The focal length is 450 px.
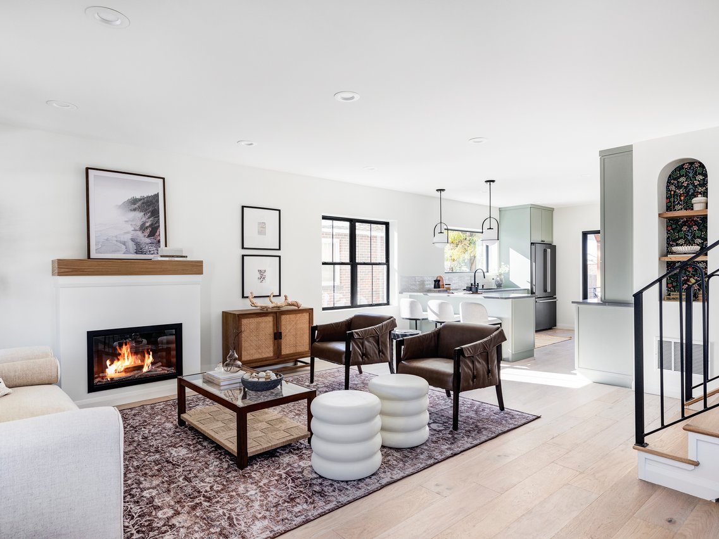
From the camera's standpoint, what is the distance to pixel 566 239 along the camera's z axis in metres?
9.20

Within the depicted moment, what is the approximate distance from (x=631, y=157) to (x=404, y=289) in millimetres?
3768

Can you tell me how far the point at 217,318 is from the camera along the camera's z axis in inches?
209

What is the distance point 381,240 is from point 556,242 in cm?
430

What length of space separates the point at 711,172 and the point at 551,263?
5.19 m

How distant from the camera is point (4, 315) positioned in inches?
156

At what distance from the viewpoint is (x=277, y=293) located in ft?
19.2

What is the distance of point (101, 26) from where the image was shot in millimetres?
2357

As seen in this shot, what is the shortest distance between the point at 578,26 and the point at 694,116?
220 cm

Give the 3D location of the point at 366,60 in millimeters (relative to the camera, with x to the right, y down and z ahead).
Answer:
(43, -1272, 2722)

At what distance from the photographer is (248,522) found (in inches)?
89.1

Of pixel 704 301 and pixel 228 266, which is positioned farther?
pixel 228 266

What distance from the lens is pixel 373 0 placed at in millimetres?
2120

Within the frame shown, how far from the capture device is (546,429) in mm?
3480

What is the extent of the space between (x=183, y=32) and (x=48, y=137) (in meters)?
2.63

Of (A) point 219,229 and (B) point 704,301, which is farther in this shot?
(A) point 219,229

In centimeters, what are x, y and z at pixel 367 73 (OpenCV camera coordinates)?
(5, -127, 290)

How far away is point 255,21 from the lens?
2.30 metres

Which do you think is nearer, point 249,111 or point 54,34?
point 54,34

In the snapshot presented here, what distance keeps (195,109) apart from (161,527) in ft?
9.57

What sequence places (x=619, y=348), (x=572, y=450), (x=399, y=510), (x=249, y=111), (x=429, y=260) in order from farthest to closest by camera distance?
1. (x=429, y=260)
2. (x=619, y=348)
3. (x=249, y=111)
4. (x=572, y=450)
5. (x=399, y=510)

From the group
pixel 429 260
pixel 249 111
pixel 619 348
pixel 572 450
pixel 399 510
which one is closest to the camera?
pixel 399 510

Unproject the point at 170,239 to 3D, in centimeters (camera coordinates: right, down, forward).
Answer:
(-208, -33, 495)
